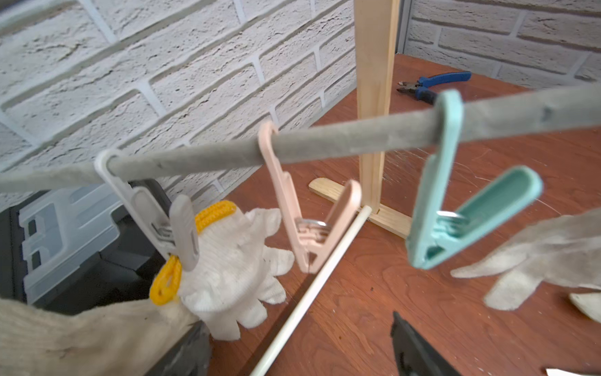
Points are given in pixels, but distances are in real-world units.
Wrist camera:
1. Work out how far the point at (49, 213) is from the point at (497, 349). A rough figure will do.
51 centimetres.
2. Which is further off, the point at (281, 102) or the point at (46, 89)?
The point at (281, 102).
3. Could you estimate how far the point at (497, 349) is from the camera? A rough figure will do.
25 centimetres.
4. Can you measure the point at (281, 102) to the point at (416, 246)? A rough figure will do.
44 centimetres.
5. How far apart are the point at (335, 75) and the point at (42, 55) in real space, point to point? A rough figure will do.
49 centimetres.
6. I'd like the distance from the camera to the point at (49, 213). A rough figure will do.
24 centimetres.
